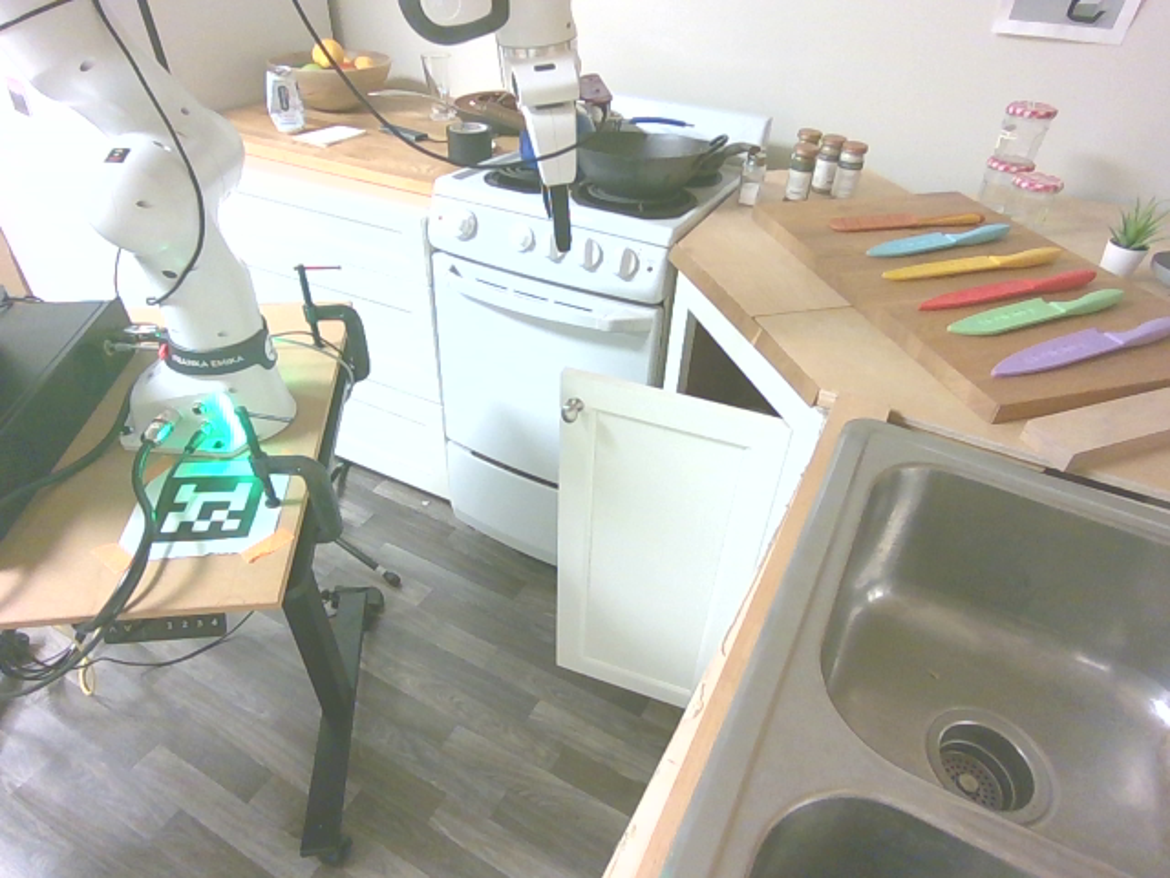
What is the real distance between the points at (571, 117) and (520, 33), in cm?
9.8
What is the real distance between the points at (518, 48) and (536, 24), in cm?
2.9
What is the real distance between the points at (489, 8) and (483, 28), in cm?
1.9
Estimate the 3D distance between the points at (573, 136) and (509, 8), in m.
0.13
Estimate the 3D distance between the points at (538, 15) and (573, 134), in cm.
11.7
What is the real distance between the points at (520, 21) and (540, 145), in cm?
12.0
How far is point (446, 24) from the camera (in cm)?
70.8
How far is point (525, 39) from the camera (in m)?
0.74
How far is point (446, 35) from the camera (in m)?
0.72
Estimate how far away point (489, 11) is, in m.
0.71
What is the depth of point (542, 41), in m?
0.74
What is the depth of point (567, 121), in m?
0.74
